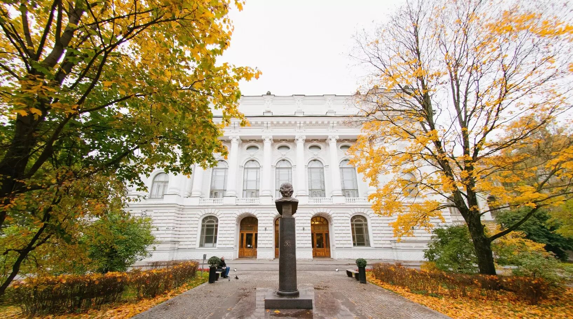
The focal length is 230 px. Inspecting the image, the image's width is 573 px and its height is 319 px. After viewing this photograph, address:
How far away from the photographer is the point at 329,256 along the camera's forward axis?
74.1ft

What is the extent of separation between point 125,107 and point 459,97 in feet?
43.7

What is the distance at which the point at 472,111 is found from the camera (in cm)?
959

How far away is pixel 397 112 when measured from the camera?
14.5 metres

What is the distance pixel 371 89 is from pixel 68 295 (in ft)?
46.8

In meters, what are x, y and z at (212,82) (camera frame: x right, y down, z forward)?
(-1.73, -1.78, 5.25)

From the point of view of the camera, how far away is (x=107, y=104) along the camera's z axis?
419cm

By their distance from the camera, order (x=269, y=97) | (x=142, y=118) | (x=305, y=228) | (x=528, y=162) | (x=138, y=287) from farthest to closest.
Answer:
(x=269, y=97), (x=305, y=228), (x=528, y=162), (x=138, y=287), (x=142, y=118)

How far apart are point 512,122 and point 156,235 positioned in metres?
25.6

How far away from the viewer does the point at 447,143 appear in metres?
10.0

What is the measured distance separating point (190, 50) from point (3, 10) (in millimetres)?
2972

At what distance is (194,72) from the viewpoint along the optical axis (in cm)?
525

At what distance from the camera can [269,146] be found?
1005 inches

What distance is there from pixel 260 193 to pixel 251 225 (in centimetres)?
354

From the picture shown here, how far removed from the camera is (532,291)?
719 cm

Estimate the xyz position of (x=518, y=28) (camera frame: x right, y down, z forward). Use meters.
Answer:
(8.30, -4.69, 8.09)

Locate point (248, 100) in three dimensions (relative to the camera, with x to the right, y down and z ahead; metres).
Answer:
(-4.75, -7.39, 28.09)

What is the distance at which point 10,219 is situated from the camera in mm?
3641

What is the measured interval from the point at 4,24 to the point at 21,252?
404 cm

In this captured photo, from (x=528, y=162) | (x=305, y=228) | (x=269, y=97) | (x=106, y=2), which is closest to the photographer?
(x=106, y=2)

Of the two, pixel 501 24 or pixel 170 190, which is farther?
pixel 170 190

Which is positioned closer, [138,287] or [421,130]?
[138,287]

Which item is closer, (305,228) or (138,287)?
(138,287)
